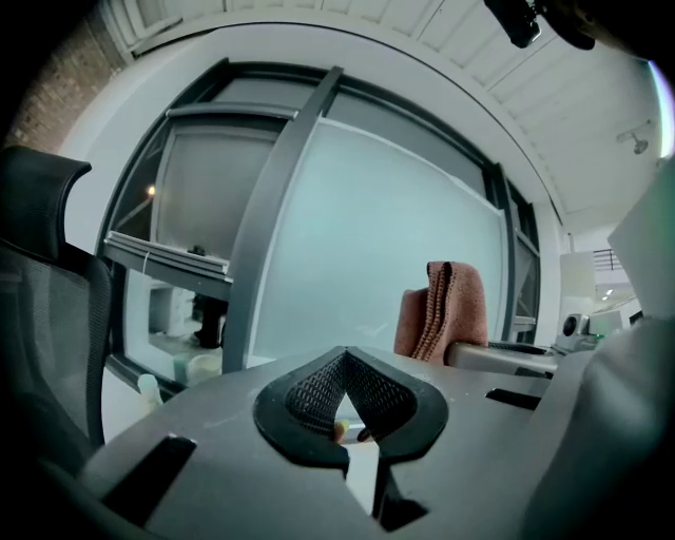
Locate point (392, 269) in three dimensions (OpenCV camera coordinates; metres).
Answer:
(0.252, 0.002, 0.724)

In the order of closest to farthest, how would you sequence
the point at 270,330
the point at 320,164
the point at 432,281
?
the point at 432,281 → the point at 270,330 → the point at 320,164

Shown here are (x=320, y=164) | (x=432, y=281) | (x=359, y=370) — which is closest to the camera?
(x=359, y=370)

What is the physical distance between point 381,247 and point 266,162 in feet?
1.990

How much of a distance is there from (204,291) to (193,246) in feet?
0.935

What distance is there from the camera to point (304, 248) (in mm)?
641

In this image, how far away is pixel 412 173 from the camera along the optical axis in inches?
31.81

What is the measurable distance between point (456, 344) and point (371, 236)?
65.1 centimetres

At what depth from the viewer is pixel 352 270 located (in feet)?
2.233

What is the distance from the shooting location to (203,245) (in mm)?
592

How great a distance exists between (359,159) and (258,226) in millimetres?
616

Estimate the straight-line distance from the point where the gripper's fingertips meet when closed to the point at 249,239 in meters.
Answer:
0.507

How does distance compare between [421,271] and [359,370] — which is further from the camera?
[421,271]

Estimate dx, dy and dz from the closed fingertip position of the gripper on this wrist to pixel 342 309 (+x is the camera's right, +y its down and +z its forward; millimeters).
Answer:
(6, 117, 547)

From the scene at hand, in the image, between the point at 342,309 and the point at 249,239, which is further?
the point at 342,309

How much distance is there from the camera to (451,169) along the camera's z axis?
96.8 centimetres

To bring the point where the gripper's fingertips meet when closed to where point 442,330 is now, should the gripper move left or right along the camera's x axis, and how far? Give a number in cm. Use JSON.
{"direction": "right", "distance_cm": 6.6}

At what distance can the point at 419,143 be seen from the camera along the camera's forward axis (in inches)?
35.42

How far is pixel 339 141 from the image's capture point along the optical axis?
71.7 cm

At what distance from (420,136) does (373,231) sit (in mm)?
963

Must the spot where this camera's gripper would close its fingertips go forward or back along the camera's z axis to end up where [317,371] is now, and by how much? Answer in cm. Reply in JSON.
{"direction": "back", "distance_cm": 3.4}

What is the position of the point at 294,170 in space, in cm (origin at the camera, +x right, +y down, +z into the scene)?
(-18.8, -42.1, 60.2)

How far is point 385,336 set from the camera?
0.691 m

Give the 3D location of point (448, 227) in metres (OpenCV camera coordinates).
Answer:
(0.665, -0.254, 0.839)

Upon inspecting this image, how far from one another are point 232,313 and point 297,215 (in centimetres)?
45.4

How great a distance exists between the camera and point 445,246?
0.819 m

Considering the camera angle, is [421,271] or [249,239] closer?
[249,239]
